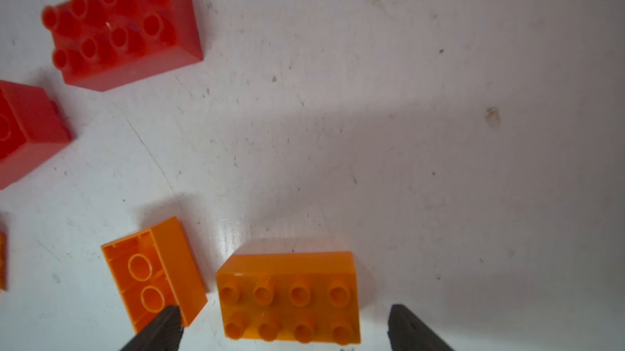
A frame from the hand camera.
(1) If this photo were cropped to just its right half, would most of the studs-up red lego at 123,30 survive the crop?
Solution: No.
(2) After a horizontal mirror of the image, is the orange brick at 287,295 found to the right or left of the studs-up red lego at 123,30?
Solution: Left.
